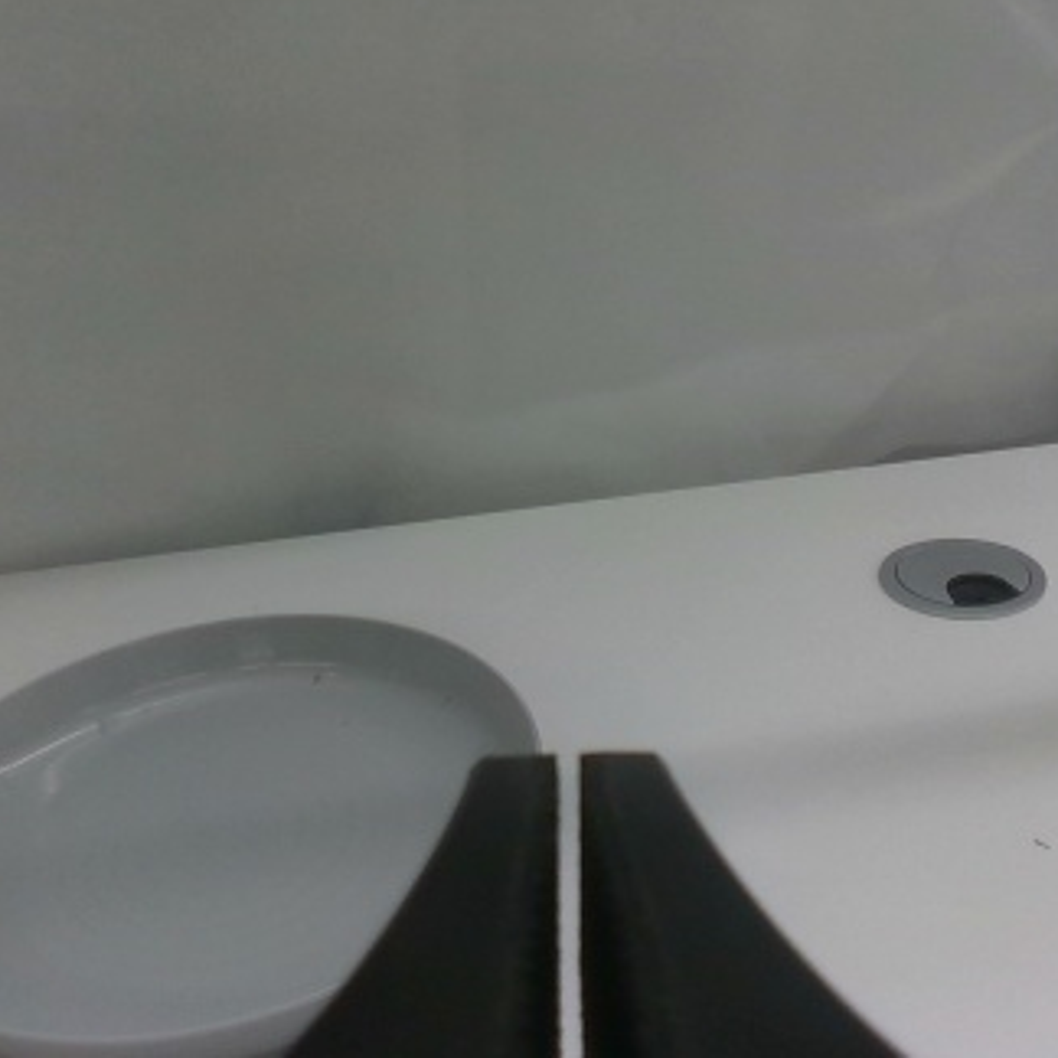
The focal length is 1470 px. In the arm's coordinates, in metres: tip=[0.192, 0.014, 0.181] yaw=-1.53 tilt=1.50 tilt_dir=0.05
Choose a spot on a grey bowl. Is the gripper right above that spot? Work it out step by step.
Grey bowl: at (181, 824)
Spot straight below the gripper: below the image
Gap right in the image ≈ -0.111 m
Gap up in the image ≈ 0.252 m
Image right, in the arm's axes = (cos(yaw), sin(yaw)) = (cos(-1.53), sin(-1.53)) = (0.041, -0.999)
Image up, in the arm's axes = (-sin(yaw), cos(yaw)) = (0.999, 0.041)
Move = gap right · image right + gap up · image up = -0.111 · (0.041, -0.999) + 0.252 · (0.999, 0.041) = (0.247, 0.121) m
New position = tip + move = (0.192, 0.014) + (0.247, 0.121) = (0.439, 0.135) m
Distance to move = √(0.247² + 0.121²) = 0.275 m
Lined up (within 0.02 m)? 0.275 ≥ 0.02, so no
